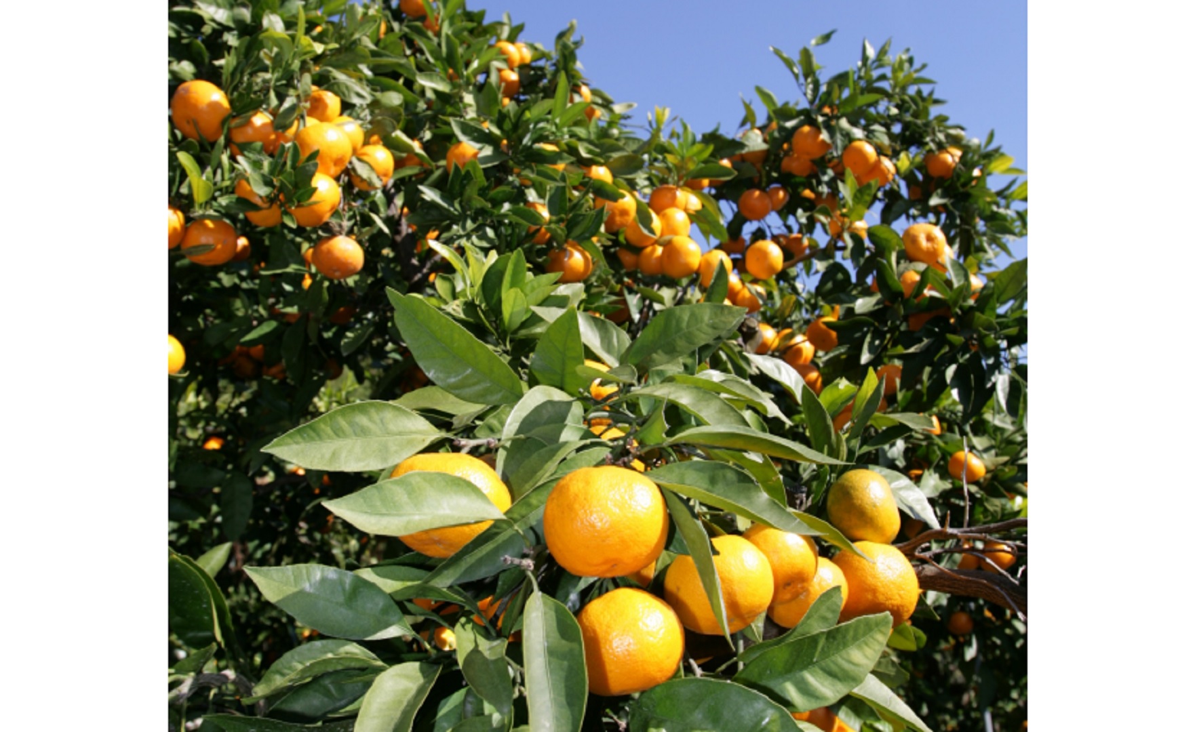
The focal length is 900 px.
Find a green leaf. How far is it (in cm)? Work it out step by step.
Location: (414, 503)
Opposite edges: (328, 508), (494, 503)
Span in the image = sqrt((494 - 328)**2 + (508 - 503)**2) = 166 px
Physical span ~ 8.5 cm
Depth = focal length * physical span / span in the image = 900 * 8.5 / 166 = 46.1 cm
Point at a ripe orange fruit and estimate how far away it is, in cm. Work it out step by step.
Location: (605, 522)
Opposite edges: (544, 524), (668, 518)
Span in the image = sqrt((668 - 544)**2 + (524 - 518)**2) = 124 px
Physical span ~ 6.6 cm
Depth = focal length * physical span / span in the image = 900 * 6.6 / 124 = 47.9 cm
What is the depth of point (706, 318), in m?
0.59
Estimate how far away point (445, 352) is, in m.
0.57
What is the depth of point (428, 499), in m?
0.47
